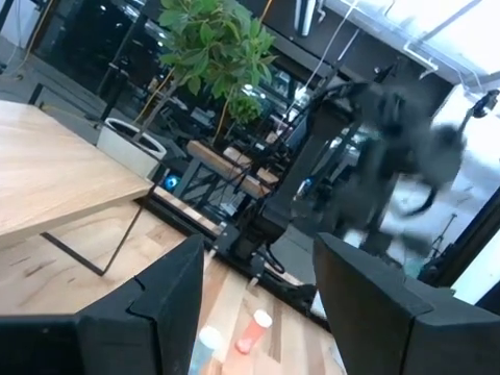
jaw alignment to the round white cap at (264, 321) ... right: 42 millimetres and down: 284 millimetres
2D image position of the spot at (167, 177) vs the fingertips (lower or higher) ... higher
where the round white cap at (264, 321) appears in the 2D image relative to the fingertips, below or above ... below
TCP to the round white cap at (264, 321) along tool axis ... 293 millimetres
